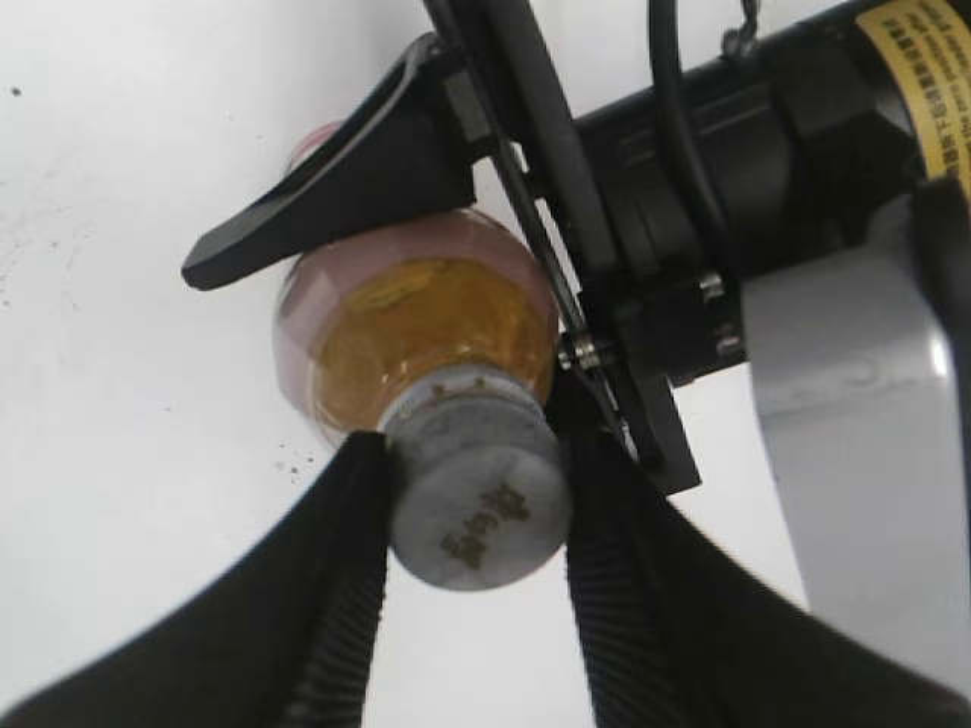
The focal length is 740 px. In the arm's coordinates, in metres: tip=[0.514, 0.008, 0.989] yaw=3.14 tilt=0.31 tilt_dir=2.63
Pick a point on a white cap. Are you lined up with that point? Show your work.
White cap: at (483, 508)
Spot straight below the gripper: (482, 492)
Gap right in the picture ≈ -0.002 m
Gap up in the picture ≈ 0.005 m (measured in the arm's xy plane; from this camera angle, the point appears below the landing spot)
Picture right, in the arm's axes = (cos(yaw), sin(yaw)) = (cos(3.14), sin(3.14)) = (-1.000, 0.002)
Picture up, in the arm's axes = (-sin(yaw), cos(yaw)) = (-0.002, -1.000)
Move = gap right × picture right + gap up × picture up = -0.002 × (-1.000, 0.002) + 0.005 × (-0.002, -1.000) = (0.002, -0.005) m
New position = tip + move = (0.514, 0.008) + (0.002, -0.005) = (0.516, 0.003) m
Length of the move = √(0.002² + (-0.005)²) = 0.005 m
Lined up (within 0.02 m)? 0.005 < 0.02, so yes
